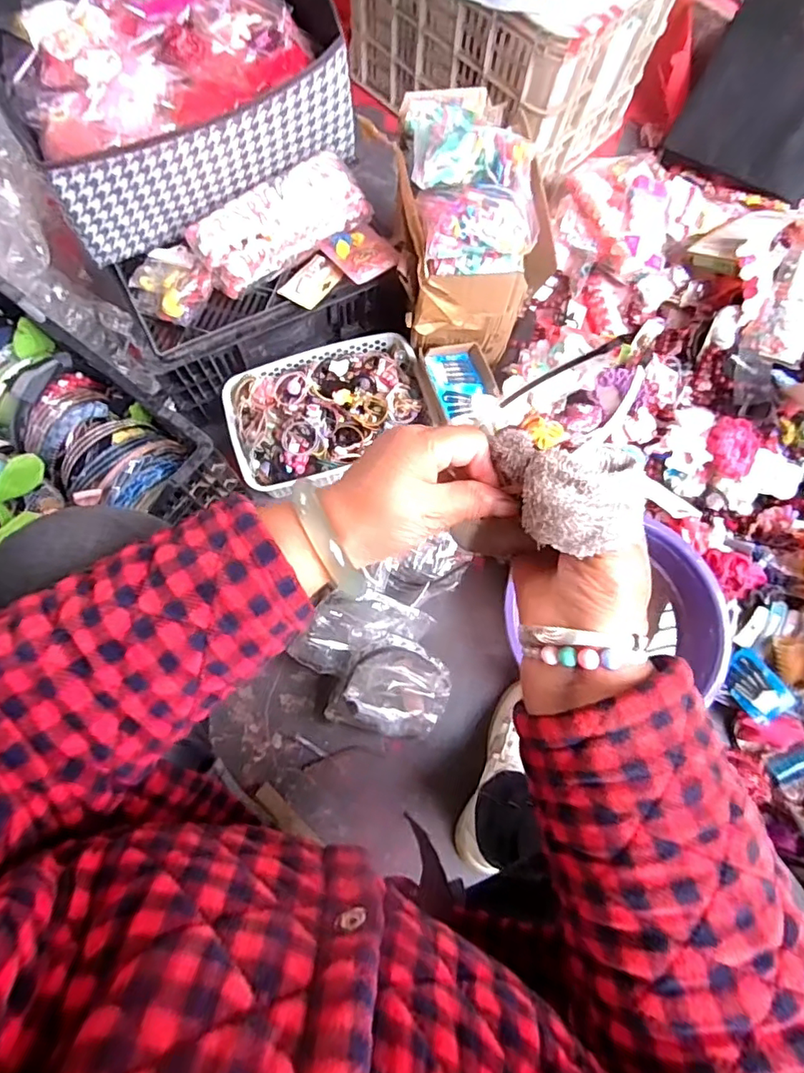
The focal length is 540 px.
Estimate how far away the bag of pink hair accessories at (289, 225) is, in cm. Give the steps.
Edges: (204, 265), (353, 178)
Physical size ≈ 23.2 cm
Apparent size = √((353 - 204)² + (265 - 178)²) = 173 px
Depth = focal length × physical size / apparent size = 540 × 23.2 / 173 = 72.4 cm
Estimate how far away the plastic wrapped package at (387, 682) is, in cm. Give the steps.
Edges: (338, 681), (443, 714)
Physical size ≈ 14.8 cm
Apparent size = √((443 - 338)² + (714 - 681)²) = 110 px
Depth = focal length × physical size / apparent size = 540 × 14.8 / 110 = 72.7 cm
